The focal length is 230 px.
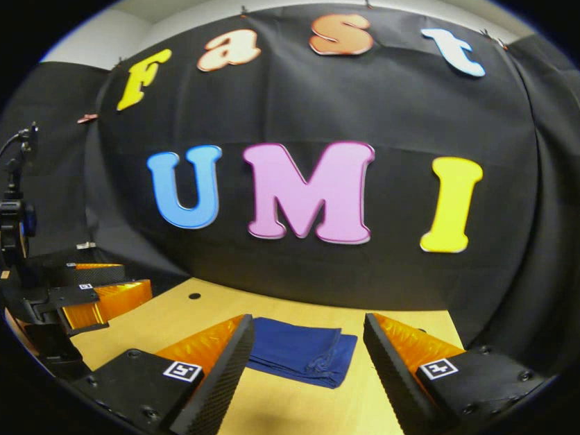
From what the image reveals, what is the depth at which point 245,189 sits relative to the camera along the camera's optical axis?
2.311 feet

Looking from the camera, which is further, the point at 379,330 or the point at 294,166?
the point at 294,166

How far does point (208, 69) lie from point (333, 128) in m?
0.58

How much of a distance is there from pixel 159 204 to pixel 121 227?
0.41 metres

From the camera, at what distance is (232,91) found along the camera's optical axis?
2.099 feet

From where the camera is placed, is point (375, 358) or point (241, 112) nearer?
point (375, 358)

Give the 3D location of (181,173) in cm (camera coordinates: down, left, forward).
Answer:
(-19.2, 42.3, 77.5)

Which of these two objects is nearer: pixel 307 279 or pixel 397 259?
pixel 397 259

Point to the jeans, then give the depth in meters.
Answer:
[302,350], 0.502 meters

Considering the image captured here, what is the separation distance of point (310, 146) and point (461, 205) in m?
0.49

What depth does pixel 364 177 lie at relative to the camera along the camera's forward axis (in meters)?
0.59

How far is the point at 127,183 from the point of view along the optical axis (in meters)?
0.89

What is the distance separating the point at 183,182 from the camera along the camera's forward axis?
781 millimetres

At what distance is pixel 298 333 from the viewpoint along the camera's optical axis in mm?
589

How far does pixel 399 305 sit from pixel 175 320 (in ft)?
2.67

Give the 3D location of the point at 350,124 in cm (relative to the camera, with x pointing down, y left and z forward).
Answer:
(-30.1, -16.7, 56.4)

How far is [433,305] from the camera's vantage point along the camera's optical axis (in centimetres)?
60.0

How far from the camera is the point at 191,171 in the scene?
75.7 centimetres
